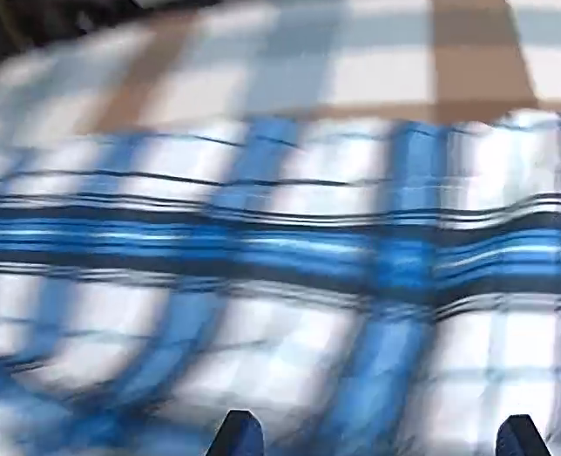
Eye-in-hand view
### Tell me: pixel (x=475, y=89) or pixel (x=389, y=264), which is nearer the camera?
pixel (x=389, y=264)

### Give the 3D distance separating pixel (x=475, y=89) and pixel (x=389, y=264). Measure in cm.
14.7 centimeters

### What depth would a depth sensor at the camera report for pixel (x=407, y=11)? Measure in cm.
35.8 centimeters

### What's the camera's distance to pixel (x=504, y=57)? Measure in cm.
30.0 centimeters

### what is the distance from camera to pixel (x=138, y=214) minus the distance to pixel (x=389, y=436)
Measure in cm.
8.8 centimeters

